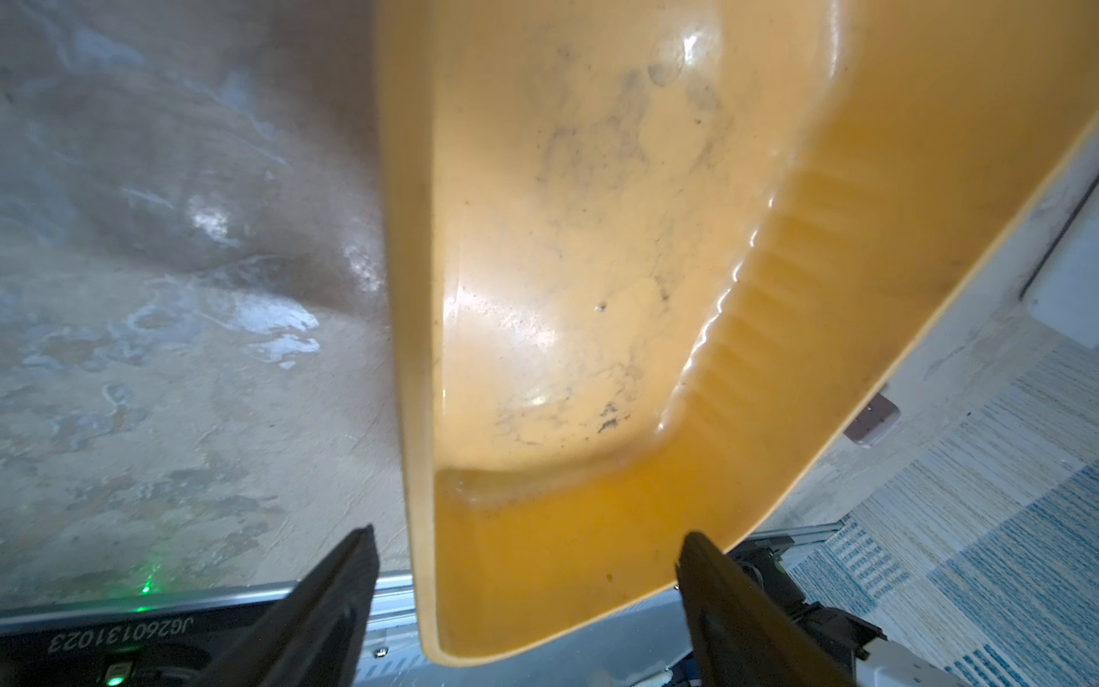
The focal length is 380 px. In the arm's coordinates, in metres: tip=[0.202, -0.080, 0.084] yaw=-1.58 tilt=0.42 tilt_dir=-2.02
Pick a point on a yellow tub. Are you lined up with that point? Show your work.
Yellow tub: pixel (700, 196)
Where the gripper would land: (468, 369)
Offset right in the picture ≈ 0.092 m
Offset up in the picture ≈ 0.052 m
Picture right, in the arm's axes = (cos(yaw), sin(yaw)) = (cos(-1.58), sin(-1.58)) = (-0.009, -1.000)
Picture up, in the arm's axes = (-sin(yaw), cos(yaw)) = (1.000, -0.009)
Move = offset right × picture right + offset up × picture up = 0.092 × (-0.009, -1.000) + 0.052 × (1.000, -0.009) = (0.051, -0.092) m
New position = tip + move = (0.202, -0.080) + (0.051, -0.092) = (0.253, -0.172) m
Length of the move = √(0.051² + (-0.092)²) = 0.105 m
Lined up (within 0.02 m)? 0.105 ≥ 0.02, so no
